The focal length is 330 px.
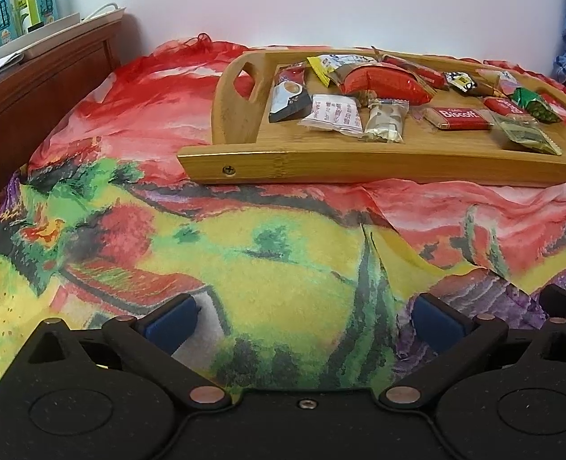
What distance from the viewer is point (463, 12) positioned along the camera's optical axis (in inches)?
19.30

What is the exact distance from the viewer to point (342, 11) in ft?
1.750

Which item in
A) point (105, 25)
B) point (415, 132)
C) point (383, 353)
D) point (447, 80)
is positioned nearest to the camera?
point (383, 353)

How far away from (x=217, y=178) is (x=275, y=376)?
0.411 feet

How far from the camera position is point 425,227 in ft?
0.582

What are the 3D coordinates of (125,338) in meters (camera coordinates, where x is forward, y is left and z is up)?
(0.082, 0.044, -0.030)

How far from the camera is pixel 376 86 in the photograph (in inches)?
9.84

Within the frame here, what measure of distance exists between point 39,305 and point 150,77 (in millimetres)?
417

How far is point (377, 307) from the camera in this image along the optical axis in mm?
150

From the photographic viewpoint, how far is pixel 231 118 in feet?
0.734

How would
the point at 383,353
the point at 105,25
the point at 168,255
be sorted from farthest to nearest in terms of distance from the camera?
the point at 105,25 → the point at 168,255 → the point at 383,353

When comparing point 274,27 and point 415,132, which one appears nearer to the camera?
point 415,132

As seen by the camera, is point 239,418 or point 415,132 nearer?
point 239,418

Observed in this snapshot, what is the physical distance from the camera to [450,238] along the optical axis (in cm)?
17.3

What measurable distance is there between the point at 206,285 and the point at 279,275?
1.46 inches

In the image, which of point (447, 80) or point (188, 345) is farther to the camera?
point (447, 80)

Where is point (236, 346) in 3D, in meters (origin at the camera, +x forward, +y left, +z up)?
(0.142, 0.021, -0.052)

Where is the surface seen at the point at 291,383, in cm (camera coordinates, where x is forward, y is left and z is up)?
(12.9, -0.3, -6.4)

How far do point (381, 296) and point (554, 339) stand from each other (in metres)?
0.090

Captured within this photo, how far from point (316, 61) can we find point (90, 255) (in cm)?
30.5

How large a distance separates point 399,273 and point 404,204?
4.7 centimetres

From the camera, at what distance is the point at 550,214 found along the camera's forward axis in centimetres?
17.1

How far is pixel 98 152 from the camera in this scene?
0.277 metres
